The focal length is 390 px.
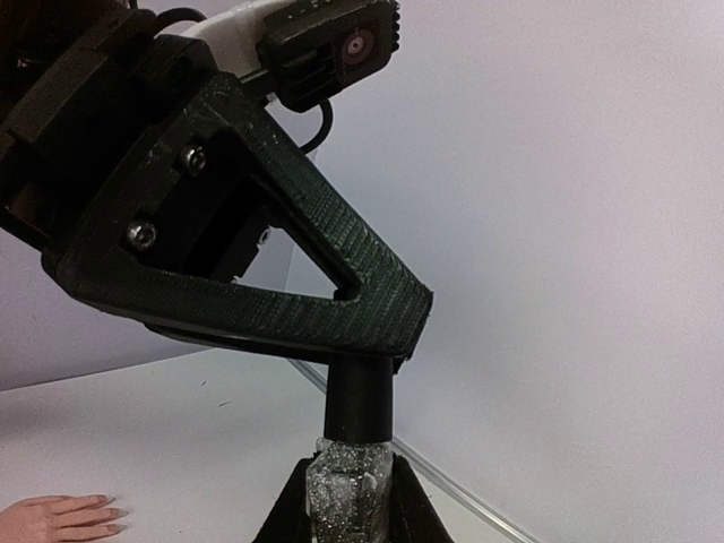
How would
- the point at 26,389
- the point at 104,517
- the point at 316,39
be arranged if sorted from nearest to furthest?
the point at 316,39 → the point at 104,517 → the point at 26,389

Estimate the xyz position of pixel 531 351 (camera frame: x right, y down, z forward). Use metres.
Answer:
(0.251, 0.112, 0.507)

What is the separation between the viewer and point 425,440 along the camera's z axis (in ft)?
2.086

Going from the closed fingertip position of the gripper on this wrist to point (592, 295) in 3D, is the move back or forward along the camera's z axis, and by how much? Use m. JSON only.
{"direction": "forward", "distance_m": 0.352}

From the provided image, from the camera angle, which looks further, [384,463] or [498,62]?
[498,62]

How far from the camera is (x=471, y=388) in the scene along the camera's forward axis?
57.3 cm

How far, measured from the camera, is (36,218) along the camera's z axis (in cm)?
6.9

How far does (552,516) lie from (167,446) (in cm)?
60.3

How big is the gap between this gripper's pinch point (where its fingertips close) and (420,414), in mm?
591

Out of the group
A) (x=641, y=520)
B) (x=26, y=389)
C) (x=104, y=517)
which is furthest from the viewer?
(x=26, y=389)

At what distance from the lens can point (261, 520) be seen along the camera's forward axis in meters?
0.433

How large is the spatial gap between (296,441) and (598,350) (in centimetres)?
47.7

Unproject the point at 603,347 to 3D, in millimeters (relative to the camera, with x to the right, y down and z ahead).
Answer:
(330, 100, 437)

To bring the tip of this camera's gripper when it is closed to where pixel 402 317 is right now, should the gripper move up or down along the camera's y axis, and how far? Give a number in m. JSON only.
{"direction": "up", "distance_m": 0.041}

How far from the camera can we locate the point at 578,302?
1.507 ft

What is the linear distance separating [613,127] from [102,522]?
80.7 centimetres

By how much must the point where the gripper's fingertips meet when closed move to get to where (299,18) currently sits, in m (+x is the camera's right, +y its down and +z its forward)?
(-0.020, -0.133, 0.013)

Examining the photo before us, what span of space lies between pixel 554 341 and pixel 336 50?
0.491 metres

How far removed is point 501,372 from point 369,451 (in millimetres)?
520

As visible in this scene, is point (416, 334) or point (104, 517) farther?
point (104, 517)

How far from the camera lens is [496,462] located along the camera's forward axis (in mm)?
547

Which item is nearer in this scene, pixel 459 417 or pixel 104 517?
pixel 104 517

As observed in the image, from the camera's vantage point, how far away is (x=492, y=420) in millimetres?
551

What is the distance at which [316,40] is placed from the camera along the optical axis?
0.112m

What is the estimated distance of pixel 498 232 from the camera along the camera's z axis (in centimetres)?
53.1

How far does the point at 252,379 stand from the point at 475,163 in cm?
54.6

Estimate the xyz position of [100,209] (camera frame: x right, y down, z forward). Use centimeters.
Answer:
(-5.6, -1.4, 7.2)
